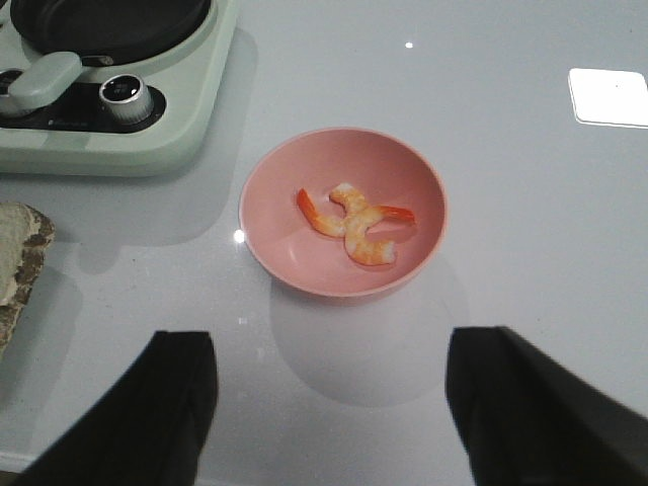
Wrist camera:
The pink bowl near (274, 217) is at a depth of 0.356 meters.
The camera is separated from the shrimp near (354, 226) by 0.360 meters.
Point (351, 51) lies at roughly 0.498 meters from the camera.
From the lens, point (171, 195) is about 0.404 meters away.
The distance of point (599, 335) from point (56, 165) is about 0.399 meters.
